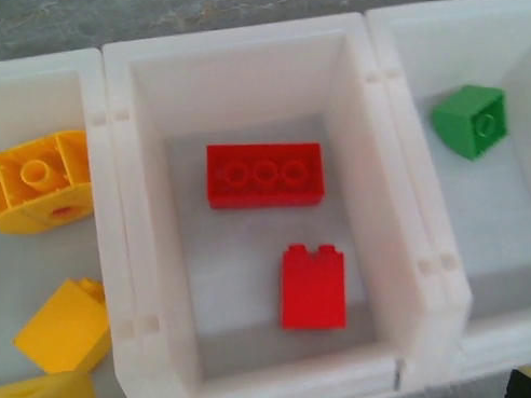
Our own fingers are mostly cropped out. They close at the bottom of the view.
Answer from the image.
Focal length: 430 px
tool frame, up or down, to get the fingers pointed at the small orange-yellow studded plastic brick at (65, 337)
Down
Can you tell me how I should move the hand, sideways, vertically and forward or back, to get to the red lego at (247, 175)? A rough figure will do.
Left by 1 in, up by 0 in and forward by 6 in
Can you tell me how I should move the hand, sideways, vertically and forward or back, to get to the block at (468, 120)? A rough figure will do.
Right by 4 in, up by 1 in and forward by 7 in
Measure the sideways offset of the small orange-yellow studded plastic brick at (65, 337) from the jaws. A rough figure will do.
Left by 4 in
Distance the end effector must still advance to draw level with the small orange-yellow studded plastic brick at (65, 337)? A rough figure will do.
Roughly 3 in
